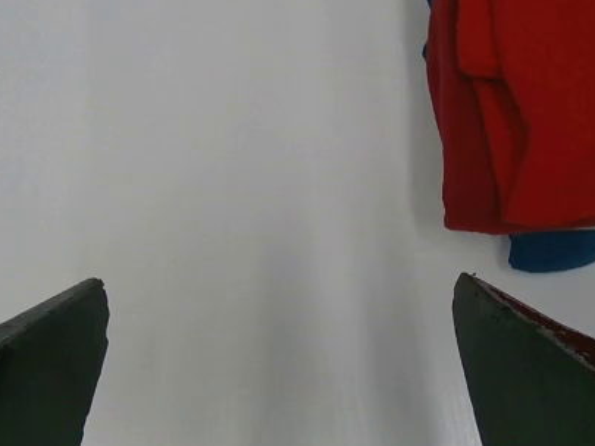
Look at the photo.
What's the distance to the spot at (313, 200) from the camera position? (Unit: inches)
About 10.8in.

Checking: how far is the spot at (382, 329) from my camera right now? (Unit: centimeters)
About 25.1cm.

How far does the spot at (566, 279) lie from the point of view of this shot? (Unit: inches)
About 9.7in.

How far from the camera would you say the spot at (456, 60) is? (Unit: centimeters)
About 23.3cm.

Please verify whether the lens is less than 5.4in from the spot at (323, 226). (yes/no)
No.

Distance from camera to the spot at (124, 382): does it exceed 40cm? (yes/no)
No.

